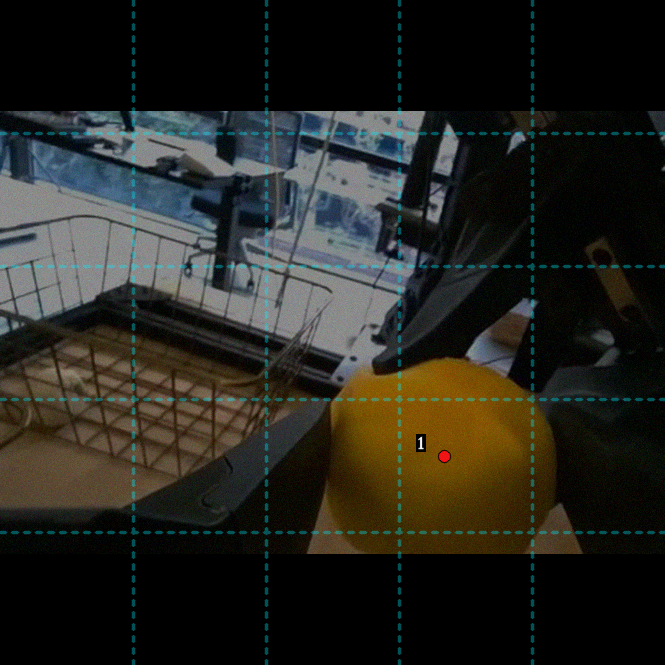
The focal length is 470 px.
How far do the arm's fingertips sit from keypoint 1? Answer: 2.0 cm
